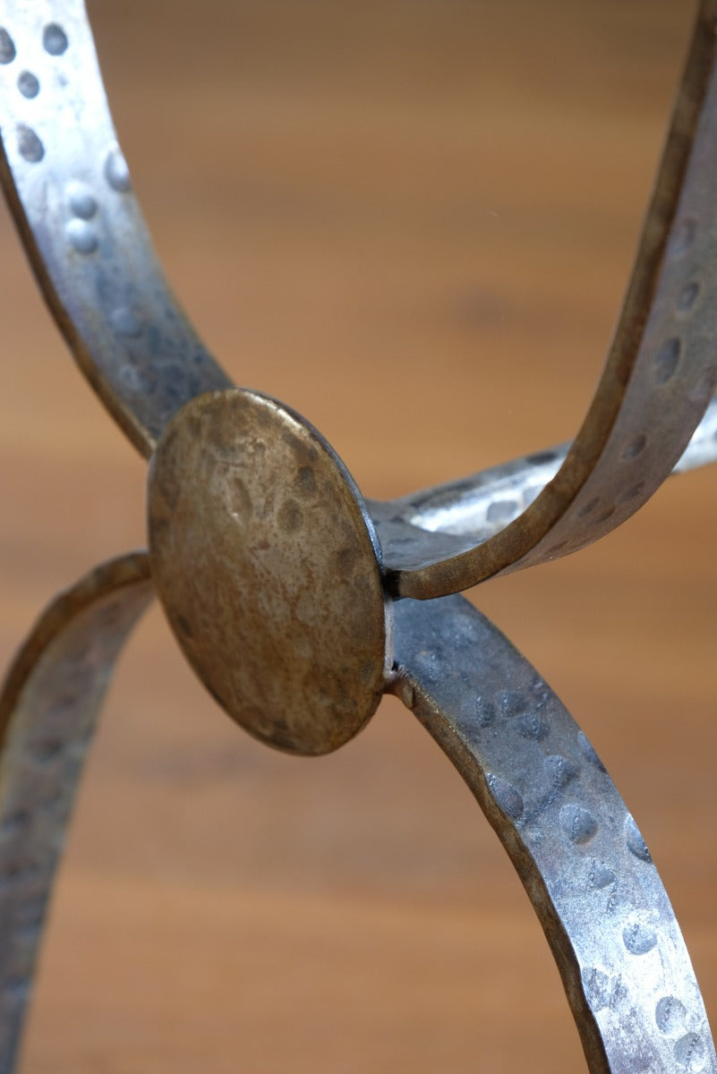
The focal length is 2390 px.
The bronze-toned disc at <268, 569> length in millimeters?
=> About 49 mm.
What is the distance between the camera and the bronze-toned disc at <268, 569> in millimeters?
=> The bronze-toned disc at <268, 569> sits about 311 mm away.
